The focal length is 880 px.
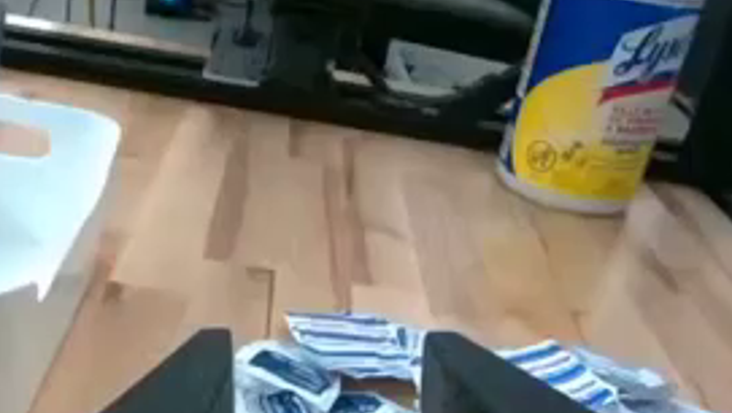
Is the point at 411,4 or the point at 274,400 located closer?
the point at 274,400

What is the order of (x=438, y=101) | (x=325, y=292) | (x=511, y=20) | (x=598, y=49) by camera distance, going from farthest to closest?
1. (x=511, y=20)
2. (x=438, y=101)
3. (x=598, y=49)
4. (x=325, y=292)

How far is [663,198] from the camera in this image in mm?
734

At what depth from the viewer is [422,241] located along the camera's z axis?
569mm

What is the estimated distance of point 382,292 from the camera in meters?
0.500

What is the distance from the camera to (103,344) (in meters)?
0.398

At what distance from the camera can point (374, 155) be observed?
69.3 cm

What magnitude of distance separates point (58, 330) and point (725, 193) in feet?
1.939

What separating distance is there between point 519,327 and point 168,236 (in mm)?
206

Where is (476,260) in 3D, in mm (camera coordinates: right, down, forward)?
(67, 34, 562)

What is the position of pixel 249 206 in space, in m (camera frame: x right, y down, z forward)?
(-0.076, 0.000, 0.561)

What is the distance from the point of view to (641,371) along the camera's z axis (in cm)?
46.1

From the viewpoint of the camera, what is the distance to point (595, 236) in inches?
25.09

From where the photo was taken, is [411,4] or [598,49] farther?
[411,4]

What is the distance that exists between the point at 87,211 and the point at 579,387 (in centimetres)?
22.7

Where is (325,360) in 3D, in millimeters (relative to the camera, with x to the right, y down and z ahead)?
(-19, 68, 388)

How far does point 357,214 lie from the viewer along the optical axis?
0.588 metres

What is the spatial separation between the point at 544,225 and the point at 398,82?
0.246 metres

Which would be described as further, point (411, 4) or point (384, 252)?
point (411, 4)

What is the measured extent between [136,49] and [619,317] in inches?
18.08

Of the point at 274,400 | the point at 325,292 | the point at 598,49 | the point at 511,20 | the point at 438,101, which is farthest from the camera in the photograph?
the point at 511,20

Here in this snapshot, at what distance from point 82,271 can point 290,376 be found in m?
0.111

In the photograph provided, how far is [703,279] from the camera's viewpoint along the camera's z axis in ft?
1.997
